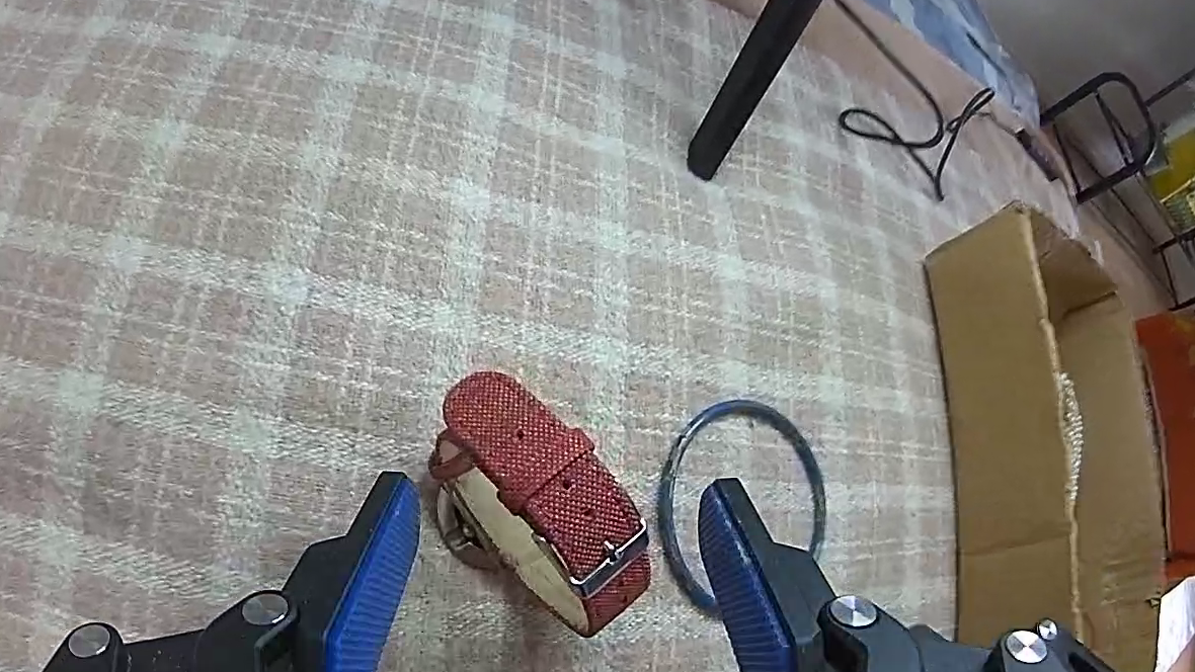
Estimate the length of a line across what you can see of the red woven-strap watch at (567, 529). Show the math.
Physical span ≈ 5.5 cm
Endpoints: (441, 432), (645, 589)
Apparent span = √((645 − 441)² + (589 − 432)²) = 257 px
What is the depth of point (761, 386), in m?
0.21
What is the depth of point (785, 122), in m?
0.27
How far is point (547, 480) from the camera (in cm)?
11.4
